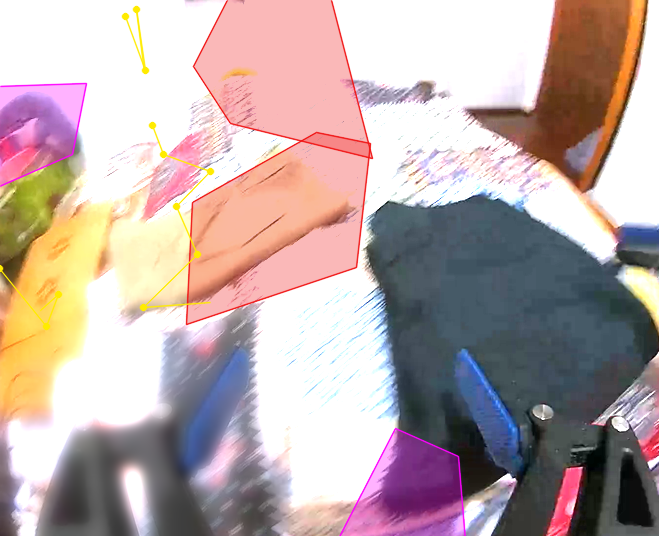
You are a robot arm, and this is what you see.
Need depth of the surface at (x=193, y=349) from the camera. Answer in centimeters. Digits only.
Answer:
29.0
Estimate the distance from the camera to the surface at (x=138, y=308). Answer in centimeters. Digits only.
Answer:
30.8
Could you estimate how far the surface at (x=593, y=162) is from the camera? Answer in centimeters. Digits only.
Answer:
93.9
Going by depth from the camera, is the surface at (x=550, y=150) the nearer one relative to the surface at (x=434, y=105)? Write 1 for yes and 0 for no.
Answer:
0
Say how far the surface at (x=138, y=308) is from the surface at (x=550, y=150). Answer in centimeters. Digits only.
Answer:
213.3
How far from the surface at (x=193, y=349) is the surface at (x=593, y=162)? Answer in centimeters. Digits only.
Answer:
163.2
